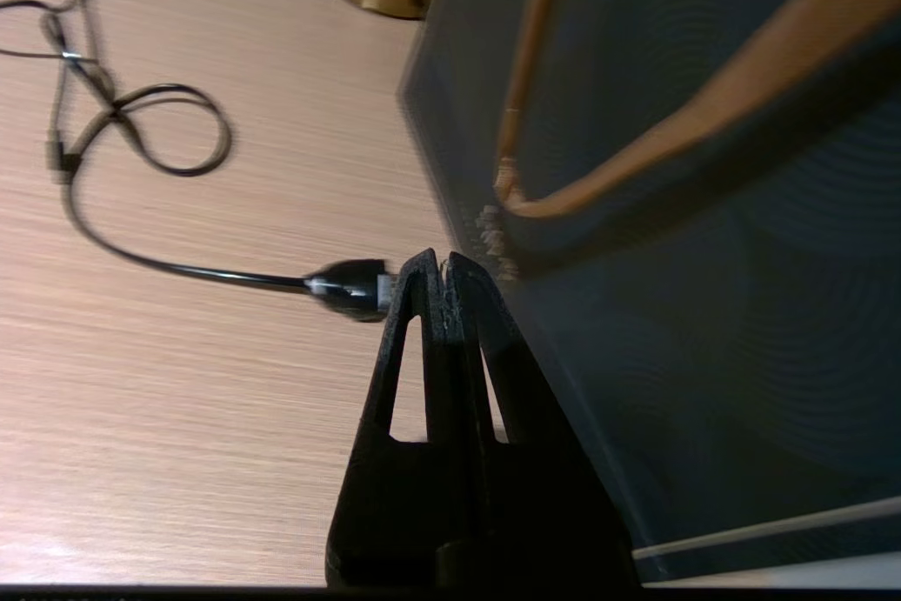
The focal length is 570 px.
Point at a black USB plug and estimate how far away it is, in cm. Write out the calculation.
Location: (348, 284)
Edge pixels: (349, 260), (349, 317)
Span in the image = 317 − 260 = 57 px
Physical span ≈ 2.9 cm
Distance from the camera = focal length × physical span ÷ span in the image = 570 × 2.9 ÷ 57 = 29.0 cm
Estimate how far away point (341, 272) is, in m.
0.286
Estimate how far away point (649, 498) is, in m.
0.205
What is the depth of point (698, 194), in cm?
16.9
